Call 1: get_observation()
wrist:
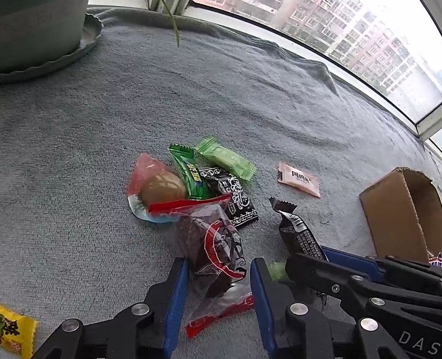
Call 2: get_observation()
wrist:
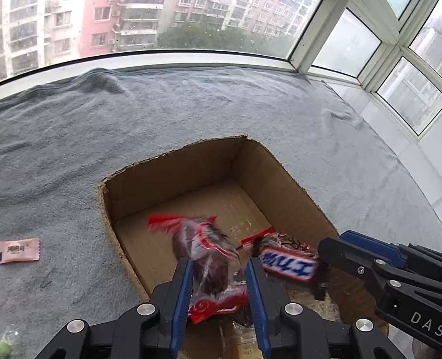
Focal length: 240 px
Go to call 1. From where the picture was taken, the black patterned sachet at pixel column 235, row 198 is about 164 mm away.
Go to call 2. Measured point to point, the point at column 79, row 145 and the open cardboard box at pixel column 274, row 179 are 235 mm apart.
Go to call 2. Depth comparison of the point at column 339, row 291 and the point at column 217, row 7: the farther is the point at column 217, row 7.
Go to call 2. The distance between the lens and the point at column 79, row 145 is 252 mm.
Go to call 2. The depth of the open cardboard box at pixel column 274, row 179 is 248 mm.
